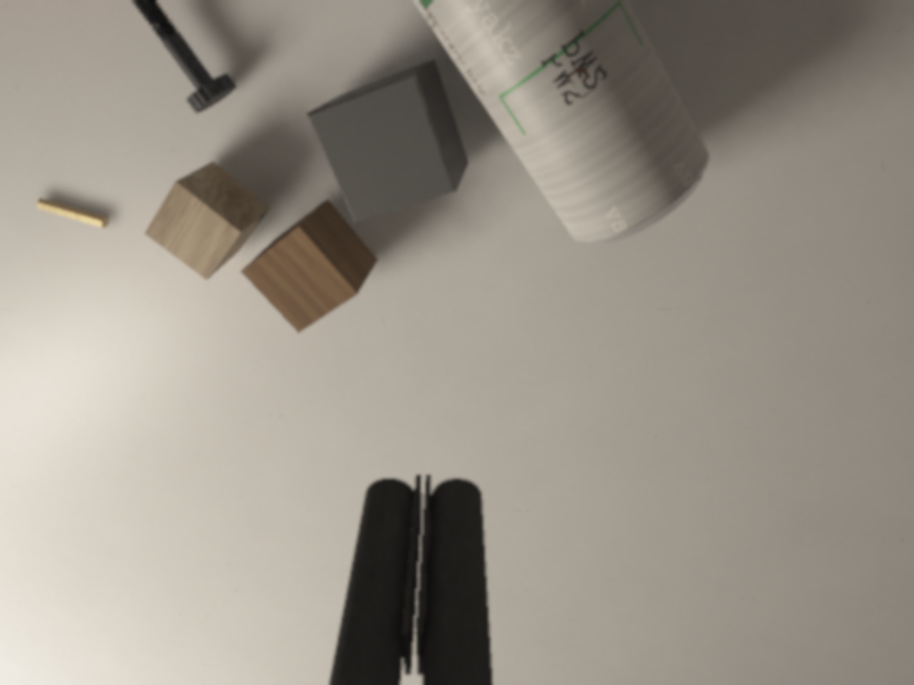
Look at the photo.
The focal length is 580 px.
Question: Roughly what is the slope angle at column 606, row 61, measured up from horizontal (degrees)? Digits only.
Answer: 28

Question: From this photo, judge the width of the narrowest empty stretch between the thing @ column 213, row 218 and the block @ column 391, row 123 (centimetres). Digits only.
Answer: 5.1

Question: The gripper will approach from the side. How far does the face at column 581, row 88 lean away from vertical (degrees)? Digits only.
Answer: 83

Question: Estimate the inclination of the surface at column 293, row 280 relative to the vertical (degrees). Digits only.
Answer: 90

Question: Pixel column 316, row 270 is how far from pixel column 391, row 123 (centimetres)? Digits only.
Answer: 6.8

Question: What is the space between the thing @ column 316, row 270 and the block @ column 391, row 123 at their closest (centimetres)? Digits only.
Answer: 2.2

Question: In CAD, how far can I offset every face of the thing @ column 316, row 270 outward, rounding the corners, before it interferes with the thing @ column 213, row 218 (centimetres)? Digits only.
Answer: 0.9

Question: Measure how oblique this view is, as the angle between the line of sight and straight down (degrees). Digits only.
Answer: 33

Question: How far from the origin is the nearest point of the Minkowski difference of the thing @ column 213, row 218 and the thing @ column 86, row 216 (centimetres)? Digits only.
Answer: 3.8

